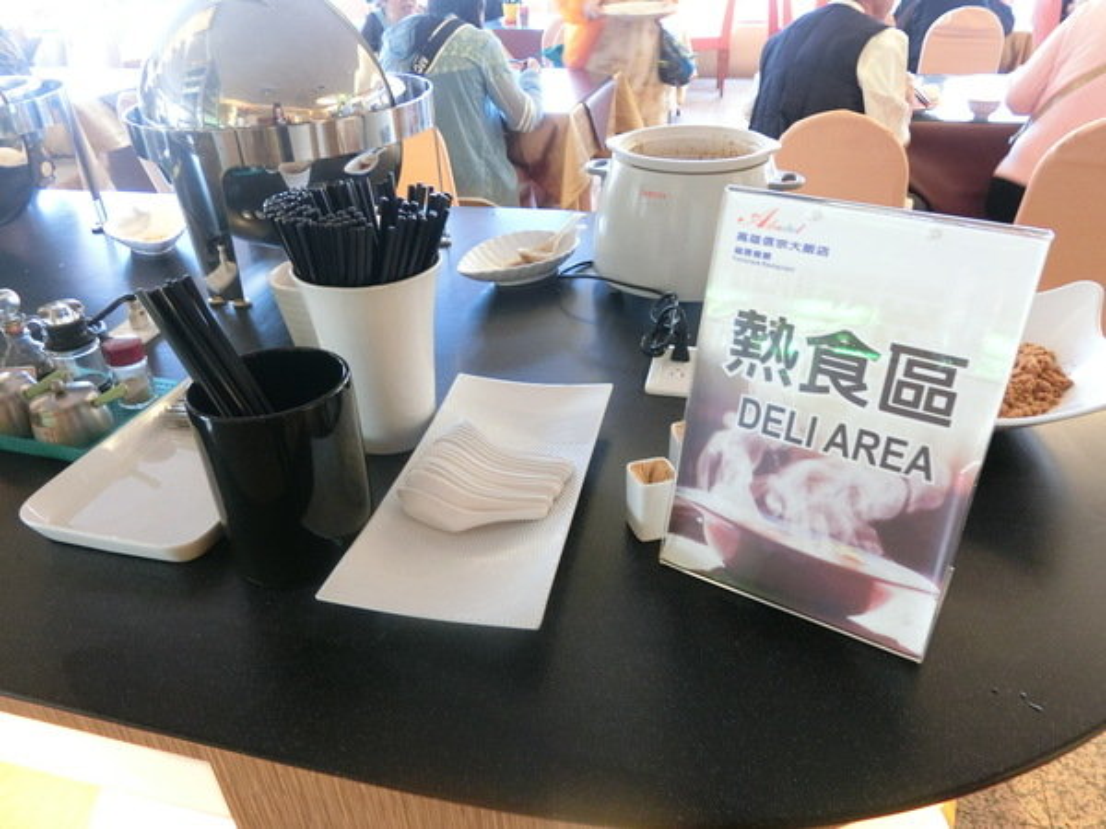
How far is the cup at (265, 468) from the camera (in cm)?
66.2
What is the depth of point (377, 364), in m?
0.75
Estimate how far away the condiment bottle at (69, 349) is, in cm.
96.1
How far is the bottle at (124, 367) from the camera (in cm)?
92.4
